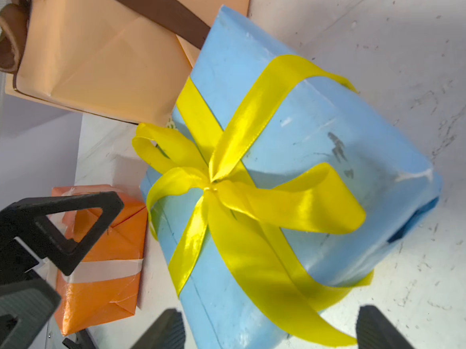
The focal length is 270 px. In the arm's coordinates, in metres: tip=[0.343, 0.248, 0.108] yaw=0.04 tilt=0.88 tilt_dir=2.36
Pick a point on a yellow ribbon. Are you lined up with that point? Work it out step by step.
Yellow ribbon: at (243, 213)
Going straight down, the gripper lands at: (280, 316)
Gap right in the image ≈ -0.019 m
Gap up in the image ≈ 0.036 m
Image right, in the arm's axes = (cos(yaw), sin(yaw)) = (cos(0.04), sin(0.04)) = (0.999, 0.040)
Image up, in the arm's axes = (-sin(yaw), cos(yaw)) = (-0.040, 0.999)
Move = gap right * image right + gap up * image up = -0.019 * (0.999, 0.040) + 0.036 * (-0.040, 0.999) = (-0.020, 0.035) m
New position = tip + move = (0.343, 0.248) + (-0.020, 0.035) = (0.323, 0.283) m
Length of the move = sqrt((-0.020)^2 + 0.035^2) = 0.040 m
Lined up (within 0.02 m)? 0.040 >= 0.02, so no
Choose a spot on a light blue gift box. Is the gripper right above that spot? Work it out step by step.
Light blue gift box: at (323, 126)
Going straight down, the gripper lands at: (280, 316)
Gap right in the image ≈ 0.019 m
Gap up in the image ≈ 0.066 m
Image right, in the arm's axes = (cos(yaw), sin(yaw)) = (cos(0.04), sin(0.04)) = (0.999, 0.040)
Image up, in the arm's axes = (-sin(yaw), cos(yaw)) = (-0.040, 0.999)
Move = gap right * image right + gap up * image up = 0.019 * (0.999, 0.040) + 0.066 * (-0.040, 0.999) = (0.016, 0.067) m
New position = tip + move = (0.343, 0.248) + (0.016, 0.067) = (0.359, 0.315) m
Length of the move = sqrt(0.016^2 + 0.067^2) = 0.069 m
Lined up (within 0.02 m)? 0.069 >= 0.02, so no
